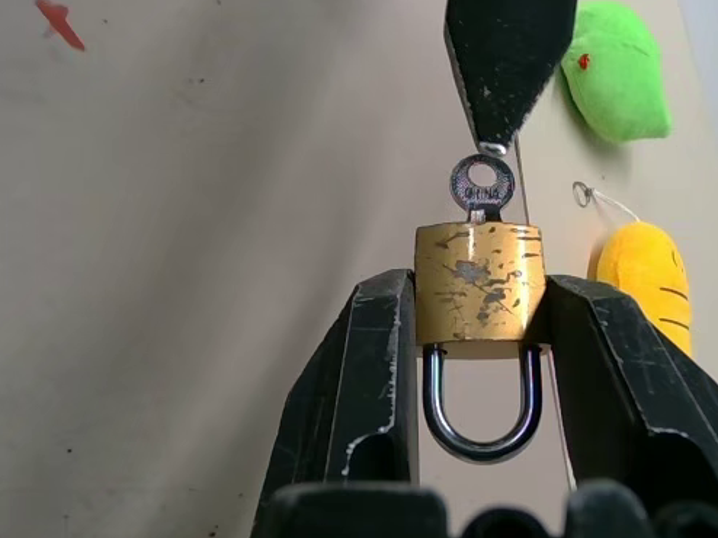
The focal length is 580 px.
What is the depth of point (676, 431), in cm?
6.3
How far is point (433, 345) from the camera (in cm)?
10.1
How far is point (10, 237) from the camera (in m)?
0.128
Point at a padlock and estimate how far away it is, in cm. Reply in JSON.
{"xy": [481, 263], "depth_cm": 10.2}
